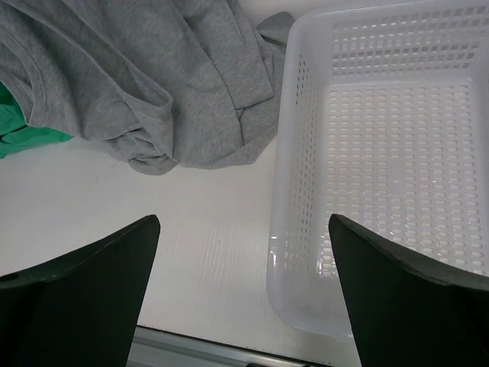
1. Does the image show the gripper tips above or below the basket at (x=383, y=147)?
below
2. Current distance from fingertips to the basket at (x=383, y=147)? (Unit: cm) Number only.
30.1
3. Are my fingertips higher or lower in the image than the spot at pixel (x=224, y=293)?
higher
